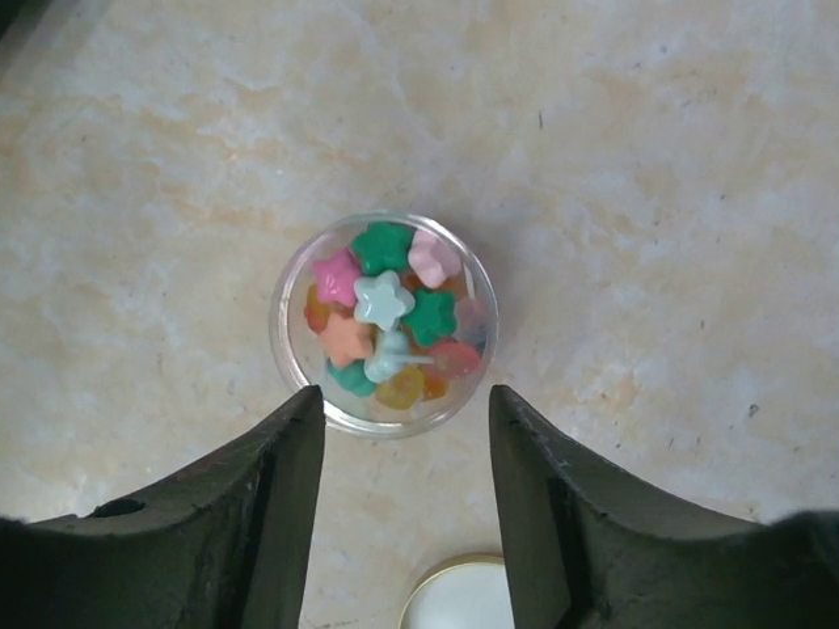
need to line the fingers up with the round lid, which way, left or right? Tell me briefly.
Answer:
right
